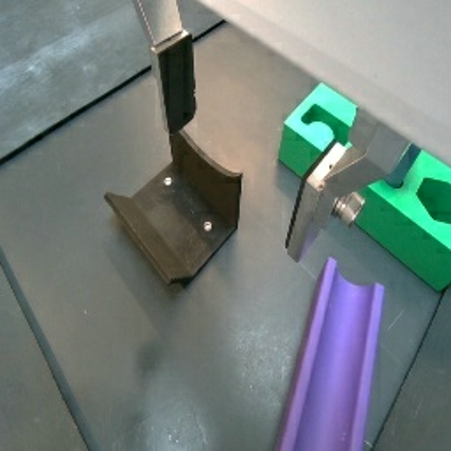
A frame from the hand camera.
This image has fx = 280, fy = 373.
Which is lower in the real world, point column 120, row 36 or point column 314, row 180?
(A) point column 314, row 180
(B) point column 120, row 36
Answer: (B)
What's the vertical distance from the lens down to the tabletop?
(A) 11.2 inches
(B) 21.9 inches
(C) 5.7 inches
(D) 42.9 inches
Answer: (A)
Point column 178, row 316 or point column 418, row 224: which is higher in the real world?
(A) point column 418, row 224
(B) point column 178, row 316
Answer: (A)
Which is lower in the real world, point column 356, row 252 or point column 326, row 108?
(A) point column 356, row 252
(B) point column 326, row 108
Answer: (A)
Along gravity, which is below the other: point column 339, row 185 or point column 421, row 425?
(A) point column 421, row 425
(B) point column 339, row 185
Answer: (A)
